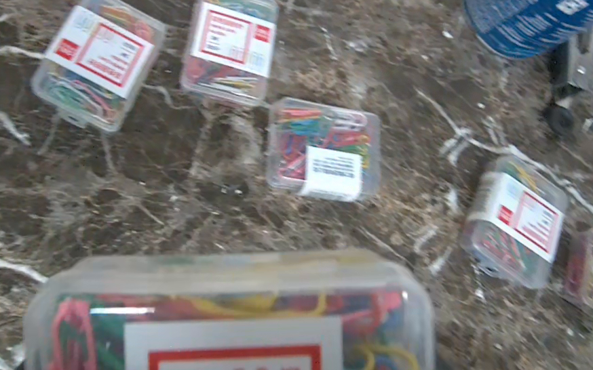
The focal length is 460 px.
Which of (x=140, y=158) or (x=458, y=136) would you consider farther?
(x=458, y=136)

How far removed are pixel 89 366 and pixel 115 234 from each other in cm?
19.0

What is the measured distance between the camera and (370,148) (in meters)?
0.296

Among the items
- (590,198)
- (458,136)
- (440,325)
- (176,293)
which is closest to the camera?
(176,293)

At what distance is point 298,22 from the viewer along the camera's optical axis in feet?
1.041

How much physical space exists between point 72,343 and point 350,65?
0.286 m

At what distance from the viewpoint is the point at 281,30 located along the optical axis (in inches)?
12.26

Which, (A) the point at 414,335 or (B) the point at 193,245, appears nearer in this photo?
(A) the point at 414,335

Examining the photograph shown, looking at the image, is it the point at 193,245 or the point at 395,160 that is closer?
the point at 193,245

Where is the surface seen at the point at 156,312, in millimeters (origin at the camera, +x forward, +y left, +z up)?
(74, 23, -19)

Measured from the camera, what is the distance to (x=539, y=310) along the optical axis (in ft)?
1.168

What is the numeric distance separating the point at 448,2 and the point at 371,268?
1.131 ft

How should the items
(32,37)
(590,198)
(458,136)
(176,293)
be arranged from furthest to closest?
(590,198) → (458,136) → (32,37) → (176,293)

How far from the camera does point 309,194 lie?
28.3 cm

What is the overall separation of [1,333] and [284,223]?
0.538 ft

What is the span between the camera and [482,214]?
326 mm

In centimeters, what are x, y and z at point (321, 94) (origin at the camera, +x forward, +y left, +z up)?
(31.6, -1.5, 6.0)

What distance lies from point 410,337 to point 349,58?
0.878 feet

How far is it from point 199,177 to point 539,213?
0.745 feet

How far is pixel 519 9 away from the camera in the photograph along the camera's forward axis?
339 mm

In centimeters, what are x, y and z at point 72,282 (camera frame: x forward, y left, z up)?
(7.5, 3.8, -1.5)

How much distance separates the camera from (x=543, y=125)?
1.273ft

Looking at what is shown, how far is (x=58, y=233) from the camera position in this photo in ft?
0.784
